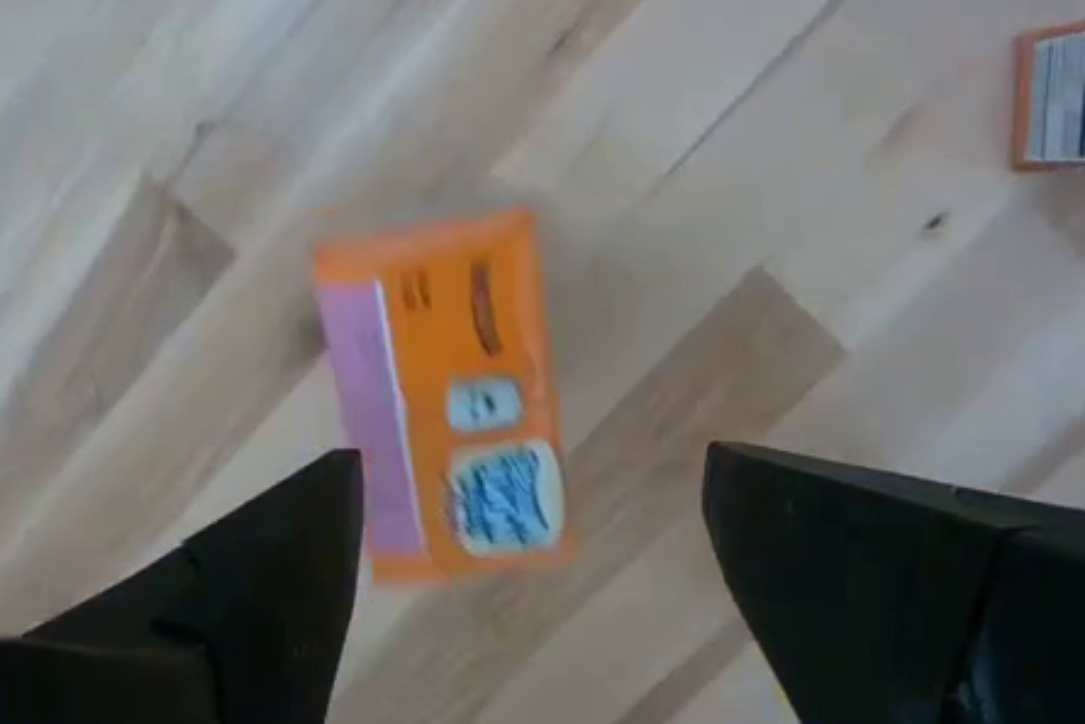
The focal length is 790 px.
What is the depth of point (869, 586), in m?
0.070
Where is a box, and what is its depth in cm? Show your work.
Pixel: (432, 288)
Edges: (420, 228), (473, 572)
Span in the image = √((473 - 420)² + (572 - 228)²) = 348 px
Actual span ≈ 7.0 cm
Depth = focal length · actual span / span in the image = 790 · 7.0 / 348 = 15.9 cm
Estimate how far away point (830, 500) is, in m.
0.080
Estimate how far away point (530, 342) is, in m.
0.150
